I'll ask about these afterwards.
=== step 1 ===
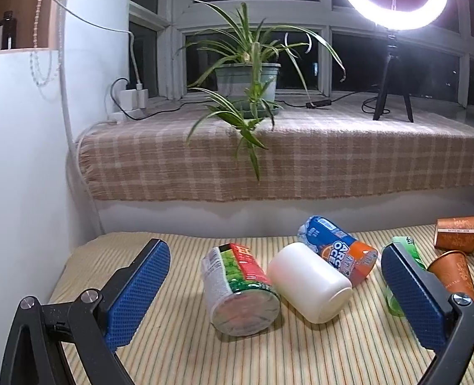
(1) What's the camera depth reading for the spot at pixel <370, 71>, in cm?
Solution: 101.7
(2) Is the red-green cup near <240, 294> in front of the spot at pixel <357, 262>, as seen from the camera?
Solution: Yes.
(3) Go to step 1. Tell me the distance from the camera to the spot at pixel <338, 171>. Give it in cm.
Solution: 42.6
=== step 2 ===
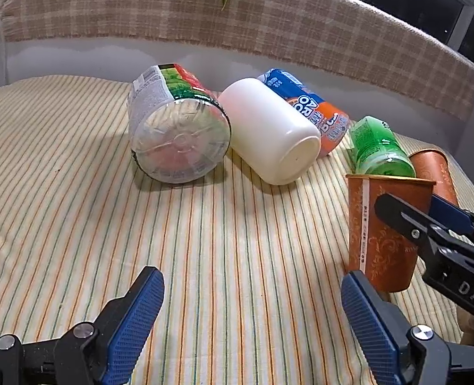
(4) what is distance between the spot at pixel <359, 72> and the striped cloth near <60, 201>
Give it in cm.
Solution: 46.2
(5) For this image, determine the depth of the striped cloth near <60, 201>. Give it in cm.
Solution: 20.8
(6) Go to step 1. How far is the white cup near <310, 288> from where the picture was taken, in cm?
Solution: 26.5
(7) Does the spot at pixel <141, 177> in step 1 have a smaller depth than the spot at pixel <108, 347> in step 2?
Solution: No.
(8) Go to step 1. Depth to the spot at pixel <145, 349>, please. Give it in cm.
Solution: 25.6
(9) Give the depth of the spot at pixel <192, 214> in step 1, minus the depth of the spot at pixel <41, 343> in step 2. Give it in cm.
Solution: 42.1
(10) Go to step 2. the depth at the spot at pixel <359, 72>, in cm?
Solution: 42.6
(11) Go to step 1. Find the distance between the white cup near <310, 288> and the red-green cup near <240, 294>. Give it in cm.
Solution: 8.1
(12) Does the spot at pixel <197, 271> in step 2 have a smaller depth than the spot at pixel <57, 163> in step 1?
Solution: Yes.
